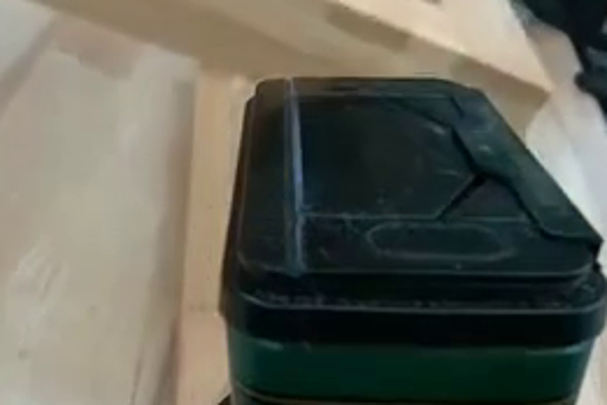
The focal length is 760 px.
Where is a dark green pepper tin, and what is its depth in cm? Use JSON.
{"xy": [417, 285], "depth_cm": 6.1}
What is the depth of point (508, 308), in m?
0.060
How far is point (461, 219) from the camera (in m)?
0.068
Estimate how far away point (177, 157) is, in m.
0.368
